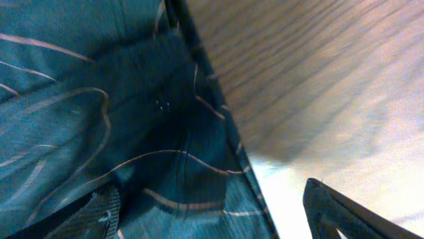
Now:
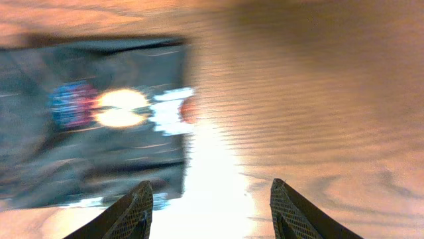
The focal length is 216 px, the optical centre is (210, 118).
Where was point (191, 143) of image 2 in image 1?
out of view
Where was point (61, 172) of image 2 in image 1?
out of view
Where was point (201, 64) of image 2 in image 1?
out of view
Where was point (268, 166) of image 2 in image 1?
out of view
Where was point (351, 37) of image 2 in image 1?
out of view
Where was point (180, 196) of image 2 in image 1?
out of view
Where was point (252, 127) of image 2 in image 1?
out of view
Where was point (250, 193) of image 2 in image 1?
out of view
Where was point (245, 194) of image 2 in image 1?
out of view
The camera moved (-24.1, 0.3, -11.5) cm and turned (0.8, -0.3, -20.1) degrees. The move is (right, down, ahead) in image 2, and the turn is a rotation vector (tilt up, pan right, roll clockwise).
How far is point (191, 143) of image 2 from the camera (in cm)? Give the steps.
In image 1: out of view, so can't triangulate
Depth: about 22.8 cm
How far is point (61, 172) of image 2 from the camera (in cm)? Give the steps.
In image 1: out of view, so can't triangulate
Depth: about 23.7 cm
